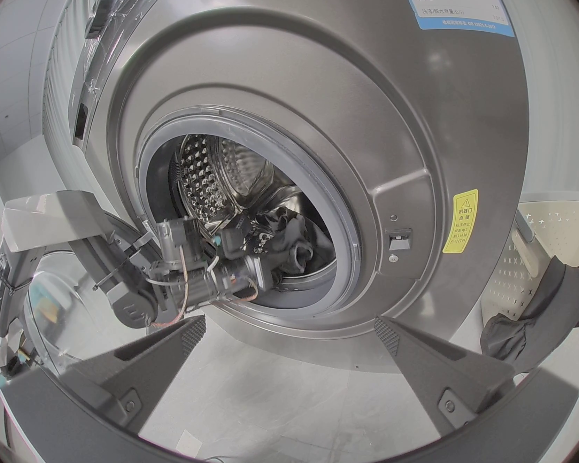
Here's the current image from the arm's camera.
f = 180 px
Ranking pixel (238, 199) and pixel (284, 87) by depth, the farther comes out as pixel (238, 199).
Measured from the camera, the farther of pixel (375, 288) and pixel (321, 195) is pixel (375, 288).
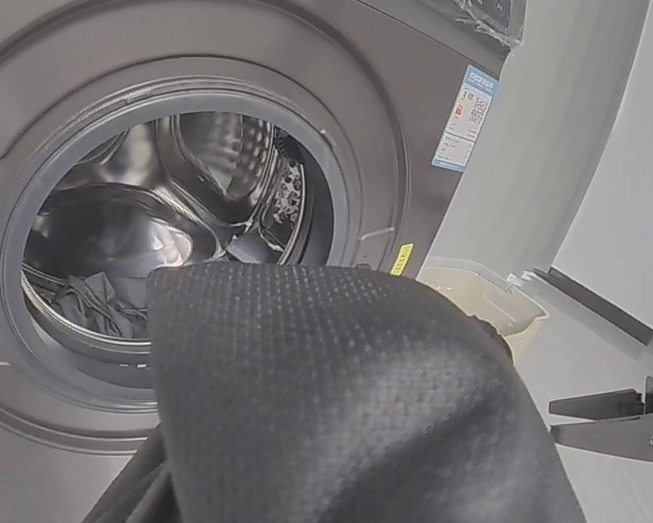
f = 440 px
Ranking pixel (577, 204) and pixel (518, 302) by depth, the farther comes out as pixel (577, 204).
Measured from the camera, the farther of pixel (629, 68) and pixel (71, 392) is pixel (629, 68).
